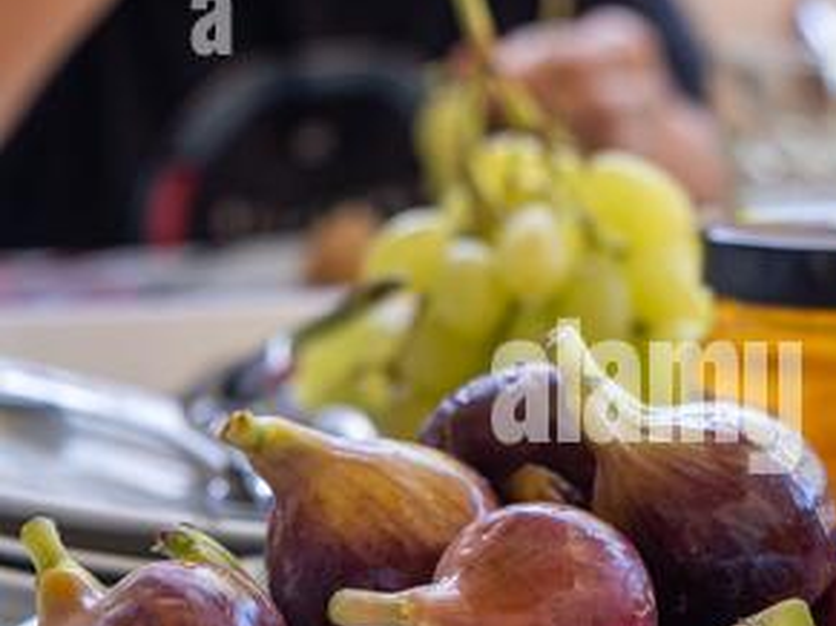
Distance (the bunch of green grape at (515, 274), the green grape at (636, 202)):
50 mm
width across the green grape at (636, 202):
21 mm
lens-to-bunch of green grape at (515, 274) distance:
725 mm
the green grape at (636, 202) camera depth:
759 mm
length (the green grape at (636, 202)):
34 mm
